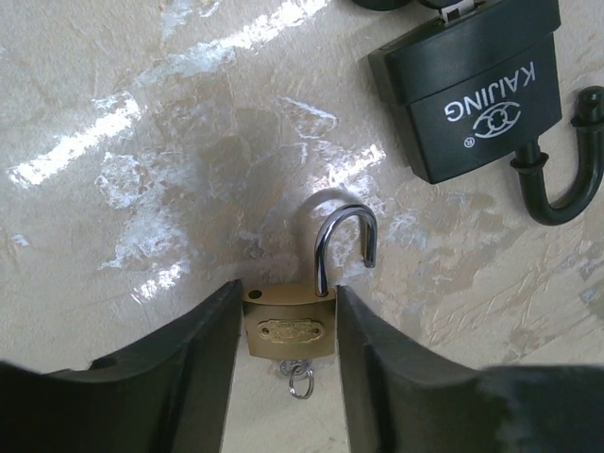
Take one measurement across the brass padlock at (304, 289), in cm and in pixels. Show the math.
Real size ~ 6.9 cm
Edge pixels: (272, 359), (343, 206)
Size in pixels = sqrt((343 - 272)**2 + (359 - 206)**2) = 169 px
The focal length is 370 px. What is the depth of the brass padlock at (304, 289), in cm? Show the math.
Depth = focal length * real size / size in pixels = 370 * 6.9 / 169 = 15.1 cm
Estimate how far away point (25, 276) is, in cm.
13.6
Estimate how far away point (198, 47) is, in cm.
11.9
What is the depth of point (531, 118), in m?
0.121
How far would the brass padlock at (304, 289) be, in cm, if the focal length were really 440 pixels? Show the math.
Depth = focal length * real size / size in pixels = 440 * 6.9 / 169 = 18.0 cm
